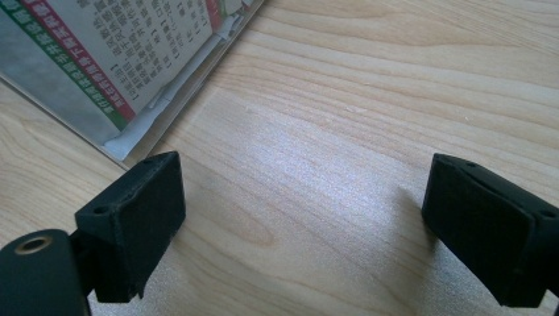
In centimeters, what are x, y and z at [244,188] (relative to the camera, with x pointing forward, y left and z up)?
(10.4, 1.2, -1.1)

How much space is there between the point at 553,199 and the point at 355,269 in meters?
0.08

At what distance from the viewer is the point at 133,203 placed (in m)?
0.06

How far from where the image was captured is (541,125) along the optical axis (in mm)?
116

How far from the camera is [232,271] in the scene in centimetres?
9.1

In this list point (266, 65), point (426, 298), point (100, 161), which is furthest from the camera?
point (266, 65)

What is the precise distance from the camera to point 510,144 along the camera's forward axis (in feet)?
0.37

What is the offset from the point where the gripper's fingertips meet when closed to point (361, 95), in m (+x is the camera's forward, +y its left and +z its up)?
(0.010, -0.027, 0.033)

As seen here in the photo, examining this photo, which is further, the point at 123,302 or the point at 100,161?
the point at 100,161

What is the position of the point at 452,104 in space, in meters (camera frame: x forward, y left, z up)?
(0.121, -0.074, 0.023)

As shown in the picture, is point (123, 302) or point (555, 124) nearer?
point (123, 302)

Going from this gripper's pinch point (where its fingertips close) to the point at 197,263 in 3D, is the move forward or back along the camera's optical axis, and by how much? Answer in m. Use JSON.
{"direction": "back", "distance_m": 0.020}

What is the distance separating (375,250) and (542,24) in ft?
0.49

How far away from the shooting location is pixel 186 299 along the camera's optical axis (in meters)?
0.09

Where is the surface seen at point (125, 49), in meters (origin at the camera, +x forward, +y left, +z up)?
(0.078, 0.042, 0.030)

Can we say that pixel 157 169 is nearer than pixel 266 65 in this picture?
Yes

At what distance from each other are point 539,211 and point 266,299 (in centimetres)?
7.2

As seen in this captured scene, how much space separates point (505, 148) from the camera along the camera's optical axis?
111 mm

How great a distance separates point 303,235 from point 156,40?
77 millimetres

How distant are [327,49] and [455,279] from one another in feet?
0.35

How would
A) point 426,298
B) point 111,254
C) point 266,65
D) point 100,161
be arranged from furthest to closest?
1. point 266,65
2. point 100,161
3. point 426,298
4. point 111,254

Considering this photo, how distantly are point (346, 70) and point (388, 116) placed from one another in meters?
0.03

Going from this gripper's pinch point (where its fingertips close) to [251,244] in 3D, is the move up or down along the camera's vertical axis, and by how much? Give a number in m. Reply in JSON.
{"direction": "down", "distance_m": 0.022}

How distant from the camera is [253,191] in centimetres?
10.3

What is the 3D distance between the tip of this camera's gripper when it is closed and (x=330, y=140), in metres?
0.02

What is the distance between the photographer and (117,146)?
92 millimetres

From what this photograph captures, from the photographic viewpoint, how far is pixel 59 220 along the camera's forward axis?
99 millimetres
